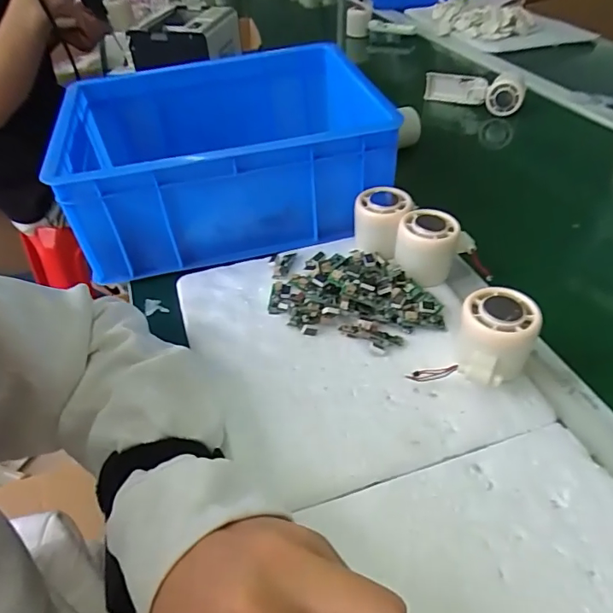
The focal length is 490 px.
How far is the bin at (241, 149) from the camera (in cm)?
57.2
